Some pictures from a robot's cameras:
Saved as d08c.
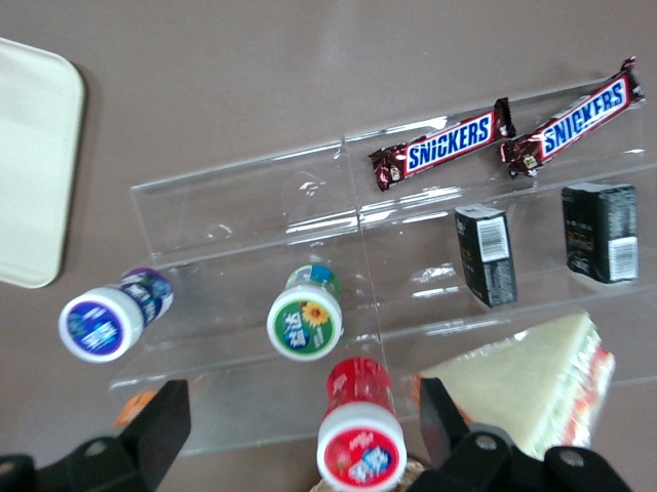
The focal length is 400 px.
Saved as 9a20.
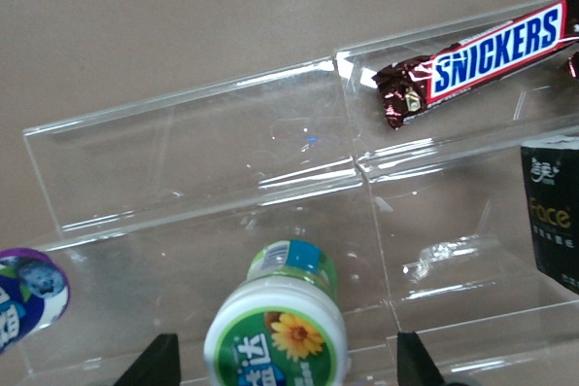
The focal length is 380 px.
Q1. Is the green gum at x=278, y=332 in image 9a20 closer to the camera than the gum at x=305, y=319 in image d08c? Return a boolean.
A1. true

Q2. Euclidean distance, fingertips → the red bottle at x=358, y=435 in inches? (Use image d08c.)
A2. approx. 4.0 in

